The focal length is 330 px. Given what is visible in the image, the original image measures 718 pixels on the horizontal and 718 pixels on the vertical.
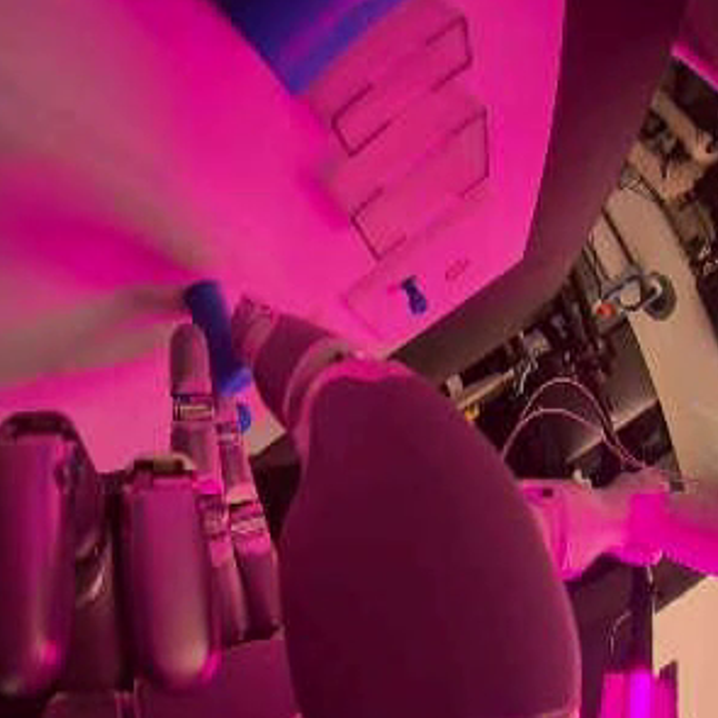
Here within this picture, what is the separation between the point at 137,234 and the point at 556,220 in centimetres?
35.7

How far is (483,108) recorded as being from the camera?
0.395 feet

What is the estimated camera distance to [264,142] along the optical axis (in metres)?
0.109

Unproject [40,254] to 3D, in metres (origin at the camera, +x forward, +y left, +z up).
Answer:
(0.078, 0.106, 0.036)

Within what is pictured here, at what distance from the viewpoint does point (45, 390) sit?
11.5cm

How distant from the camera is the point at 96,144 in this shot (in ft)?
0.233

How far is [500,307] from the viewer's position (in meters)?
0.465

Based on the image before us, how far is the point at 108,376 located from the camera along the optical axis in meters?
0.142

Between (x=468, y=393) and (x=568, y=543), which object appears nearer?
(x=568, y=543)

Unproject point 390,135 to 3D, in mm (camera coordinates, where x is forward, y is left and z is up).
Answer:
(119, -14, 69)

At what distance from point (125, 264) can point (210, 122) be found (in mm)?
55

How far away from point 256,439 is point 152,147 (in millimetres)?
320

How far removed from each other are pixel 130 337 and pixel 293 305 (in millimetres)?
95

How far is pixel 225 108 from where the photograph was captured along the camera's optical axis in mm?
91

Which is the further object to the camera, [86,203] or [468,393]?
[468,393]

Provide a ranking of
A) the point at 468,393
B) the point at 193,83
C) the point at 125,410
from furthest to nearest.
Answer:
the point at 468,393, the point at 125,410, the point at 193,83

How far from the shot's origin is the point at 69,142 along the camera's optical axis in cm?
6.5

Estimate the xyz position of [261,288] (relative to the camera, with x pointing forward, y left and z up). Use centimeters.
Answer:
(17.0, 5.1, 3.1)

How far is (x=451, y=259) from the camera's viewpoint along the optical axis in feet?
0.834

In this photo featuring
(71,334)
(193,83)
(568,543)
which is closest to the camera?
(193,83)

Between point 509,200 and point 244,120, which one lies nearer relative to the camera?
point 244,120

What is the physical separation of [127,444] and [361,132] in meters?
0.230

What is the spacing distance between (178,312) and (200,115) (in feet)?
0.272
